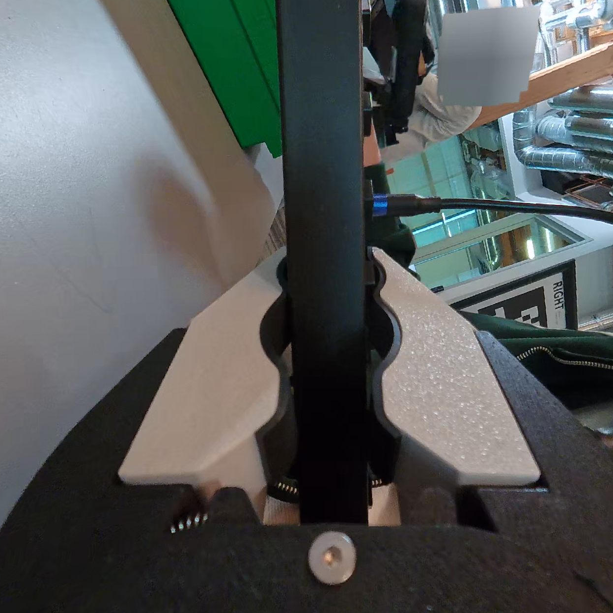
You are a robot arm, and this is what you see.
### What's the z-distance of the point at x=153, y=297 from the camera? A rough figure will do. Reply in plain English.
0.18 m, roughly.

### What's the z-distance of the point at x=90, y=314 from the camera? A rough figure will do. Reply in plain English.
0.14 m, roughly.

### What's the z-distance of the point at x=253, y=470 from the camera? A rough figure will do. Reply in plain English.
0.07 m, roughly.

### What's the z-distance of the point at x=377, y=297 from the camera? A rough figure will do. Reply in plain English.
0.10 m, roughly.

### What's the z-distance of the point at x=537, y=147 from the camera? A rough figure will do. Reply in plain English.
3.73 m, roughly.

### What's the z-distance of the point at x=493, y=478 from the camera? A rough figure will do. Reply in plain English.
0.06 m, roughly.

